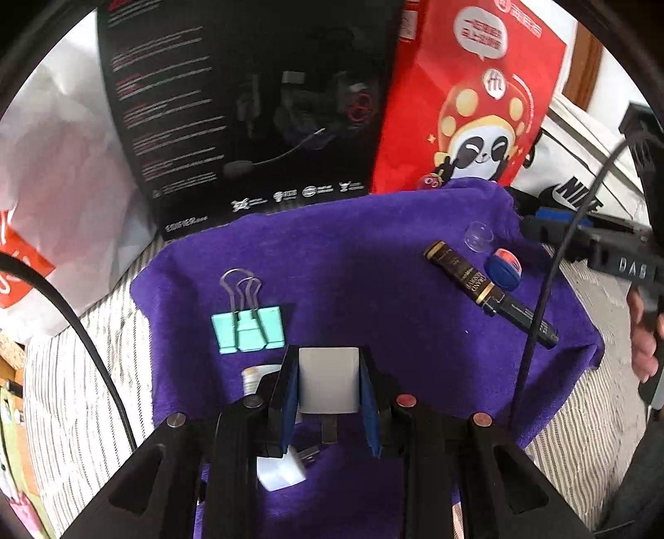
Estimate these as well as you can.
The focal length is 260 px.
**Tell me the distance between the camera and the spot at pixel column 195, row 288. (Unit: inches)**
6.2 inches

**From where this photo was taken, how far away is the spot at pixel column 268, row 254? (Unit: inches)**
7.1 inches

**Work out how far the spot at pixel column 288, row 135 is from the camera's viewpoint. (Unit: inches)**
6.5 inches

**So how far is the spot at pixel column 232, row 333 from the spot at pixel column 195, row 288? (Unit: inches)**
1.7 inches

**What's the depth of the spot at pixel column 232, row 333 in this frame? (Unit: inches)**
5.7 inches

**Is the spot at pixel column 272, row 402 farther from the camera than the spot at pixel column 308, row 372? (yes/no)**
no

